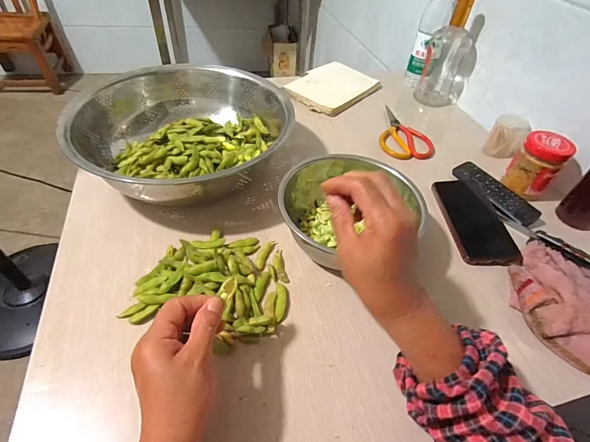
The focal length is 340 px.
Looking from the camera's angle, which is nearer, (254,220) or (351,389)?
(351,389)

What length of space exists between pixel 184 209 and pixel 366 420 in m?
0.366

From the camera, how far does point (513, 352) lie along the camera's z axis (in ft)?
1.307

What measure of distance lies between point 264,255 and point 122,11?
2170 millimetres

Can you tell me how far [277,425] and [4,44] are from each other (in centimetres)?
248.7

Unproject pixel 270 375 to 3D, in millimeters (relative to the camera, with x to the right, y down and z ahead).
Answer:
(-26, 163, 352)

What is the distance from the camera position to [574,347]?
384 millimetres

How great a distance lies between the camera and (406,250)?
274 millimetres

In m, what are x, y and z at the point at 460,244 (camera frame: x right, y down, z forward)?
(0.241, 0.034, 0.493)

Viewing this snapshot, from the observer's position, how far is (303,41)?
1625 mm

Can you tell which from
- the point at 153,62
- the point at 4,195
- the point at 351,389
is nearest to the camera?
the point at 351,389

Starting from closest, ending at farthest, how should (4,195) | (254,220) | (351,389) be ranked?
1. (351,389)
2. (254,220)
3. (4,195)

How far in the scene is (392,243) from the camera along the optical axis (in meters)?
0.270

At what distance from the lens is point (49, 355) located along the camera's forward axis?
34.5 centimetres

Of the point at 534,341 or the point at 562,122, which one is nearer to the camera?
the point at 534,341

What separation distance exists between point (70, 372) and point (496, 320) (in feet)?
1.587

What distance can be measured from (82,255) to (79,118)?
216 mm

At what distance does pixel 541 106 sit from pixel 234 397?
702 mm

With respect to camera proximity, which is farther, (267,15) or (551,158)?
(267,15)

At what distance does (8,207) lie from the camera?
135.0 centimetres

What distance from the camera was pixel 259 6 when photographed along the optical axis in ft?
6.793

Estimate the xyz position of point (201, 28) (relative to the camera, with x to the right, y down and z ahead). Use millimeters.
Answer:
(-588, -1208, 2102)

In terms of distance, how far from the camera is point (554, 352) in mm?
390
